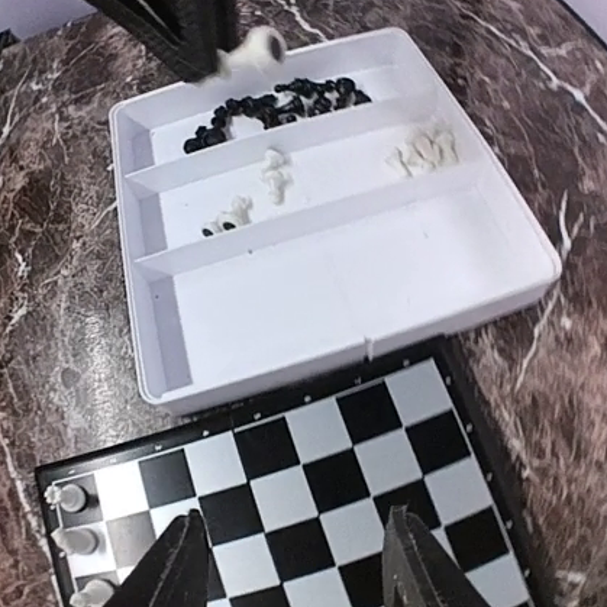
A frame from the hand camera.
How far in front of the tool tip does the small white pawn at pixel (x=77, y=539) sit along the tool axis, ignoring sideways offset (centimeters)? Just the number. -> 9.8
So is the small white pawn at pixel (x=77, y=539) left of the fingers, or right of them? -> left
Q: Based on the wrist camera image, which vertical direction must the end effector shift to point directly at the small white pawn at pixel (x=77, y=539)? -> down
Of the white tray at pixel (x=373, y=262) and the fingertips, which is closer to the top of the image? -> the white tray at pixel (x=373, y=262)
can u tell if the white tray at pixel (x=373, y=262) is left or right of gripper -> right
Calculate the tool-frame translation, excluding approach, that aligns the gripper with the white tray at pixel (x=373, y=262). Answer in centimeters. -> right: 5.3, down: 4.5
